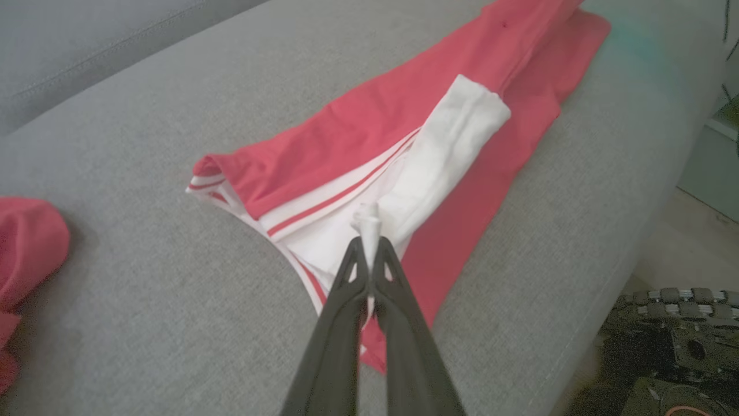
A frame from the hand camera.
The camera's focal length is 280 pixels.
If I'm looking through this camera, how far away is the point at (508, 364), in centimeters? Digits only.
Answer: 16.7
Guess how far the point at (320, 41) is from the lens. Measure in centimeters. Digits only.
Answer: 27.8
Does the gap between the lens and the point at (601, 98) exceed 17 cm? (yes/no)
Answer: yes
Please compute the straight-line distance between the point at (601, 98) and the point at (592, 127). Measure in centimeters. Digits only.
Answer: 4.5
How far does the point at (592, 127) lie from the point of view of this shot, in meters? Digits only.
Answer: 0.243
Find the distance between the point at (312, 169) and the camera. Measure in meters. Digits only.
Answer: 0.179
